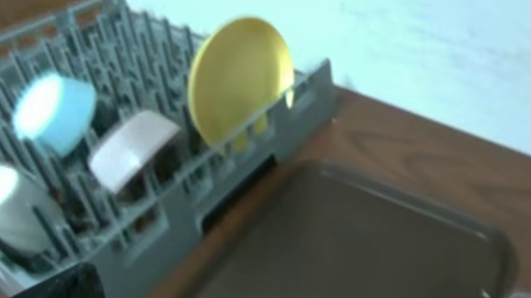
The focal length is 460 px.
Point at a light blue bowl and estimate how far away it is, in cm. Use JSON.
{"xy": [55, 105], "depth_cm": 57.3}
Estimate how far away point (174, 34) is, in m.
0.845
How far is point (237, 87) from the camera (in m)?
0.593
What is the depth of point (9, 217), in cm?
46.6
